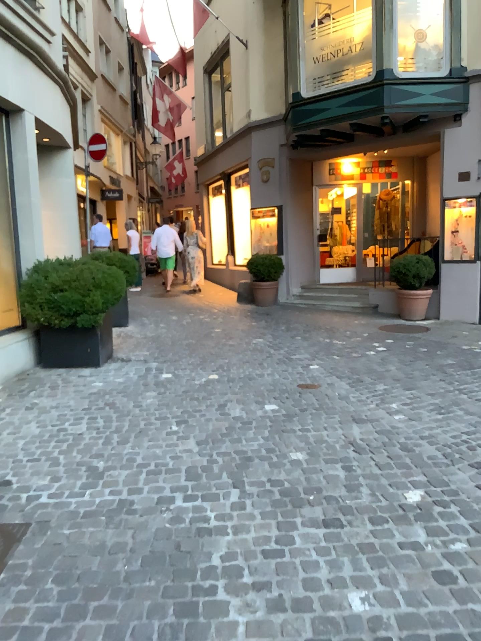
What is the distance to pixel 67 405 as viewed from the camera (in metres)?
4.20

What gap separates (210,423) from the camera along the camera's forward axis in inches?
151

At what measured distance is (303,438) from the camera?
352 centimetres

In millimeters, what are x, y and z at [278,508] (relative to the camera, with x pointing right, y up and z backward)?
(187, -946, -2609)

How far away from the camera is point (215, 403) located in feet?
14.0

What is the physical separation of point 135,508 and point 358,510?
3.55ft

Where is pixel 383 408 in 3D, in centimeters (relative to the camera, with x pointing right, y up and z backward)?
(110, -72, -410)

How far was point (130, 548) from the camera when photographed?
2.30 meters

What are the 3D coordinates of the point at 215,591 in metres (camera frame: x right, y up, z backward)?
(-0.09, -1.04, -2.02)

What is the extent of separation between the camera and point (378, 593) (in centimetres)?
199

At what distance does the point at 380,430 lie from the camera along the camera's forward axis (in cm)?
365

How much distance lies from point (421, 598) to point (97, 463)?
1.92 metres

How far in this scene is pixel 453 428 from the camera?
145 inches

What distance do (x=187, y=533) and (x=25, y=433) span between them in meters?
1.77

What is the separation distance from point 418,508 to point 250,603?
41.9 inches

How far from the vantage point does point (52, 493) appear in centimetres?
281
